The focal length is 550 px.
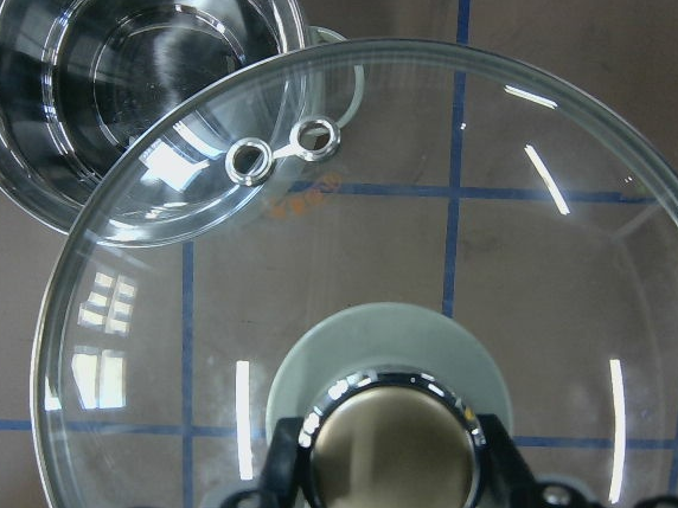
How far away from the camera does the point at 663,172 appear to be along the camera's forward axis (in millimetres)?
179

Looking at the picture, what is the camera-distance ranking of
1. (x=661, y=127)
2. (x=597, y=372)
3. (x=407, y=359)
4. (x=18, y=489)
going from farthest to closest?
(x=18, y=489)
(x=661, y=127)
(x=597, y=372)
(x=407, y=359)

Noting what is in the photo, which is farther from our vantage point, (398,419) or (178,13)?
(178,13)

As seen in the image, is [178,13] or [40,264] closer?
[178,13]

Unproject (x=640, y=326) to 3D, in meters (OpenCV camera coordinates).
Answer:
(0.237, 0.057, 0.426)

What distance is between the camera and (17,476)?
1.797ft

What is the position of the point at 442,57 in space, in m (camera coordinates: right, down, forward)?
(0.035, -0.067, 0.185)

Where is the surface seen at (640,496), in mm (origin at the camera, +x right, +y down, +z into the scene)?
(229, 184, 414)

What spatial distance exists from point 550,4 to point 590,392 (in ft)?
1.09

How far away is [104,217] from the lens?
194 mm

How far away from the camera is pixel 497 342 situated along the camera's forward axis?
497 mm

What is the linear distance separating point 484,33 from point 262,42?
194 millimetres

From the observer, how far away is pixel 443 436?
0.13m

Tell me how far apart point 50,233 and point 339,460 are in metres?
0.47

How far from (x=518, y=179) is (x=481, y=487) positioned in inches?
13.65

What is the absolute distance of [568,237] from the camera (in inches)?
18.03

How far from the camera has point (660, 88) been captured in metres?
0.47

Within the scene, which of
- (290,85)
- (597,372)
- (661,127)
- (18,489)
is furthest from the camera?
(18,489)

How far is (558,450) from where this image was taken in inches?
19.27

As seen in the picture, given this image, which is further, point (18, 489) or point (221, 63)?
point (18, 489)

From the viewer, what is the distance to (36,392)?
0.623ft

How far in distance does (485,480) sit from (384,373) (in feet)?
0.12

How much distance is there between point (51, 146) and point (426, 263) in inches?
12.35
